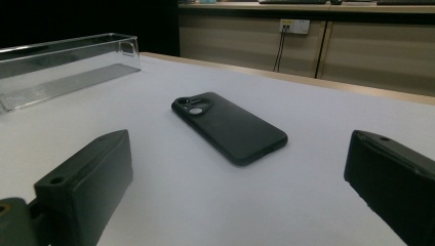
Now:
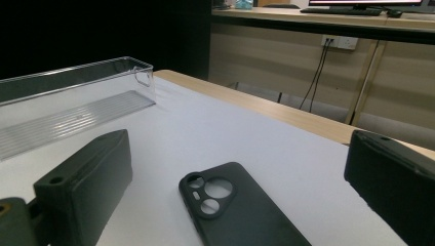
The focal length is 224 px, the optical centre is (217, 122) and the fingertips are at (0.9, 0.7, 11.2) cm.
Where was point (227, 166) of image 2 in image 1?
[206, 94]
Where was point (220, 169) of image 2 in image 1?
[201, 95]
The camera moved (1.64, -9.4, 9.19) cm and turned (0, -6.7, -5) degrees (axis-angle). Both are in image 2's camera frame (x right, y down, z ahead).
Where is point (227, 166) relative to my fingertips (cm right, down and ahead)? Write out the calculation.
In image 1: (206, 94)
Lens distortion: small
Corrected for the turn = (206, 94) rotated by (0, 6.7, 5) degrees = (235, 94)
Disparity in y = 94 − 166 = -72 px
Pixels from centre = 94 − 122 = -28 px
Depth = (focal length × move down − pixels from centre × move ahead) ÷ disparity = (224 × (-9.4) − (-28) × 9.19) ÷ (-72) = (-2105.6 − (-257.32)) ÷ (-72) = -1848.28 ÷ (-72) = 25.7 cm
Right of the camera = (x − centre x) × depth ÷ focal length = (227 − 217) × 25.7 ÷ 224 = 1.1 cm
Down from the camera = (y − centre y) × depth ÷ focal length = (166 − 122) × 25.7 ÷ 224 = 5.0 cm
From the fingertips = (right, down, depth) − fingertips = (1.1, 5.0, 25.7) − (0.9, 0.7, 11.2) = (0.2, 4.3, 14.5) cm
Between the fingers? no
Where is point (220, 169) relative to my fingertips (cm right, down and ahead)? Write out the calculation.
In image 1: (201, 95)
Lens distortion: small
Corrected for the turn = (201, 95) rotated by (0, 6.7, 5) degrees = (230, 95)
Disparity in y = 95 − 169 = -74 px
Pixels from centre = 95 − 122 = -27 px
Depth = (focal length × move down − pixels from centre × move ahead) ÷ disparity = (224 × (-9.4) − (-27) × 9.19) ÷ (-74) = (-2105.6 − (-248.13)) ÷ (-74) = -1857.47 ÷ (-74) = 25.1 cm
Right of the camera = (x − centre x) × depth ÷ focal length = (220 − 217) × 25.1 ÷ 224 = 0.3 cm
Down from the camera = (y − centre y) × depth ÷ focal length = (169 − 122) × 25.1 ÷ 224 = 5.3 cm
From the fingertips = (right, down, depth) − fingertips = (0.3, 5.3, 25.1) − (0.9, 0.7, 11.2) = (-0.6, 4.6, 13.9) cm
Between the fingers? no
